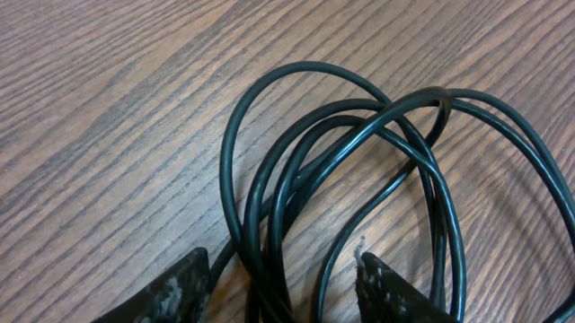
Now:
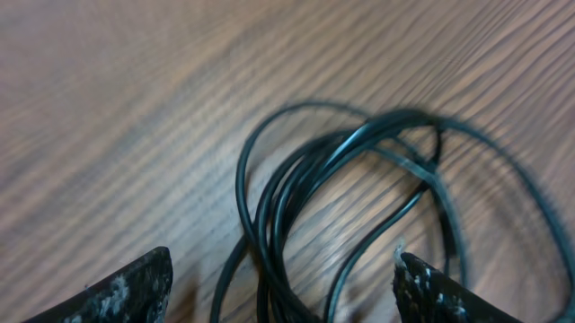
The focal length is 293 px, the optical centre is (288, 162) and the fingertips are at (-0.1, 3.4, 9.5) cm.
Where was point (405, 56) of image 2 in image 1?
[406, 34]
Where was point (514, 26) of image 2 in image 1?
[517, 5]
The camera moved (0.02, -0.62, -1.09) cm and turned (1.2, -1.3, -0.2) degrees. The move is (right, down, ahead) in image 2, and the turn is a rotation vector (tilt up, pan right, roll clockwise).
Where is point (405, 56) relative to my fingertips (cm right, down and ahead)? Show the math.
In image 1: (406, 34)
Lens distortion: small
Corrected for the turn = (406, 34) rotated by (-1.2, 1.3, 0.2) degrees = (413, 40)
Parallax in y = 40 - 56 = -16 px
Pixels from centre = 40 - 162 = -122 px
Depth = (focal length * move down - pixels from centre * move ahead) / parallax = (293 * (-0.62) - (-122) * (-1.09)) / (-16) = (-181.66 - 132.98) / (-16) = -314.64 / (-16) = 19.7 cm
Right of the camera = (x - centre x) * depth / focal length = (405 - 288) * 19.7 / 293 = 7.9 cm
Down from the camera = (y - centre y) * depth / focal length = (56 - 162) * 19.7 / 293 = -7.1 cm
From the fingertips = (right, down, depth) - fingertips = (7.9, -7.1, 19.7) - (-0.1, 3.4, 9.5) = (8.0, -10.5, 10.2) cm
Between the fingers? no
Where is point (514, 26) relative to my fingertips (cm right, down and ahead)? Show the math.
In image 1: (517, 5)
Lens distortion: small
Corrected for the turn = (517, 5) rotated by (-1.2, 1.3, 0.2) degrees = (526, 11)
Parallax in y = 11 - 26 = -15 px
Pixels from centre = 11 - 162 = -151 px
Depth = (focal length * move down - pixels from centre * move ahead) / parallax = (293 * (-0.62) - (-151) * (-1.09)) / (-15) = (-181.66 - 164.59) / (-15) = -346.25 / (-15) = 23.1 cm
Right of the camera ~ 18.0 cm
Down from the camera ~ -10.9 cm
From the fingertips = (right, down, depth) - fingertips = (18.0, -10.9, 23.1) - (-0.1, 3.4, 9.5) = (18.1, -14.3, 13.6) cm
Between the fingers? no
